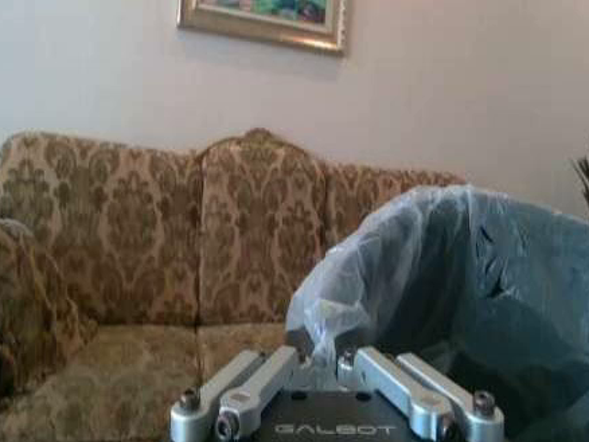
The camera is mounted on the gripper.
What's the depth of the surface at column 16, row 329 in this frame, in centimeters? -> 115.2 centimeters.
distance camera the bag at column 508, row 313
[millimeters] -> 242 millimeters.
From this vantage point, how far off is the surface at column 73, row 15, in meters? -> 1.828 meters.
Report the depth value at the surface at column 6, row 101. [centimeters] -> 178.8 centimeters.
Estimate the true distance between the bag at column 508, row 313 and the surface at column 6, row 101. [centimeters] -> 207.3 centimeters.
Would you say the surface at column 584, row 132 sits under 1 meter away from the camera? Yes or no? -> No.
